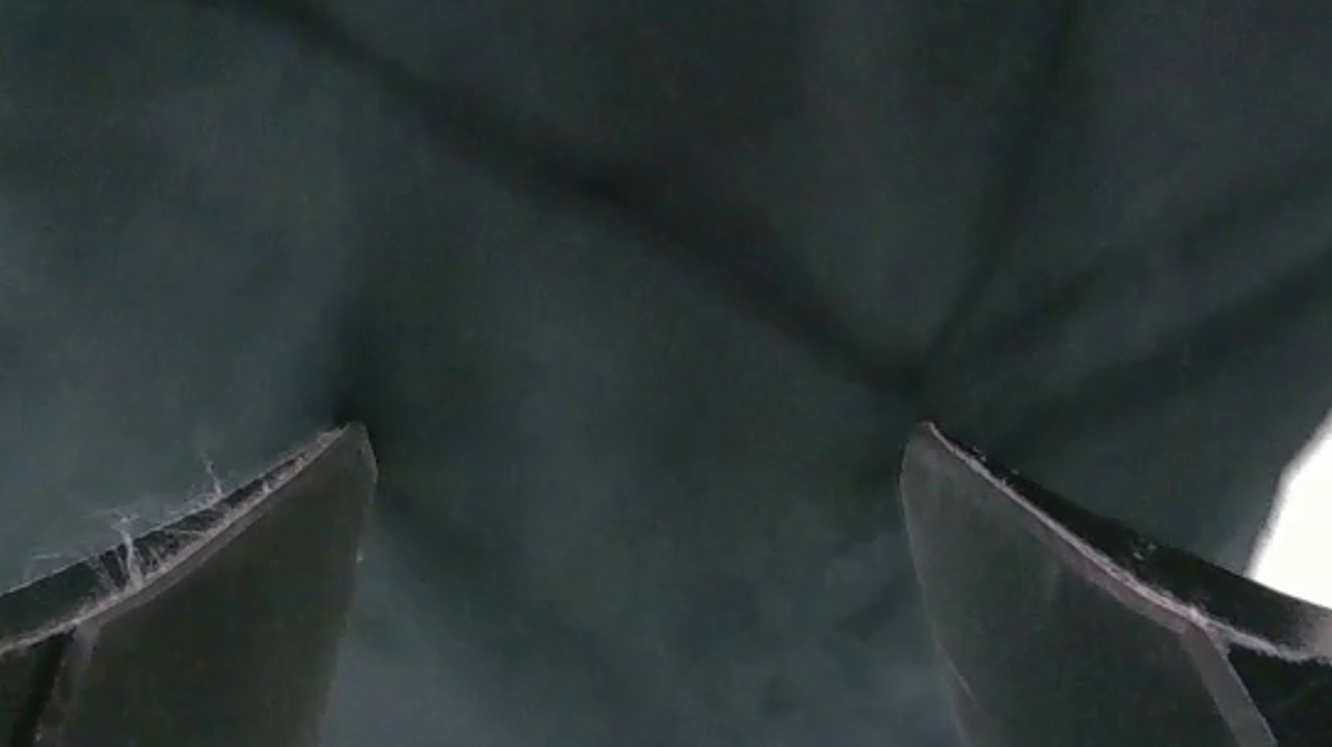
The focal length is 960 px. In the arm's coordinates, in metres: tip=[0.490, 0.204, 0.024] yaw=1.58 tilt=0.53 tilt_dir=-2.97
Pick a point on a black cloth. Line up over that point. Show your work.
Black cloth: pixel (642, 124)
Spot straight below the gripper: (635, 452)
Offset right in the image ~ 0.001 m
Offset up in the image ~ 0.051 m
Image right, in the arm's axes = (cos(yaw), sin(yaw)) = (cos(1.58), sin(1.58)) = (-0.009, 1.000)
Image up, in the arm's axes = (-sin(yaw), cos(yaw)) = (-1.000, -0.009)
Move = offset right * image right + offset up * image up = 0.001 * (-0.009, 1.000) + 0.051 * (-1.000, -0.009) = (-0.051, 0.001) m
New position = tip + move = (0.490, 0.204) + (-0.051, 0.001) = (0.439, 0.205) m
Length of the move = sqrt((-0.051)**2 + 0.001**2) = 0.051 m
Lined up before moving (within 0.02 m)? 0.051 >= 0.02, so no
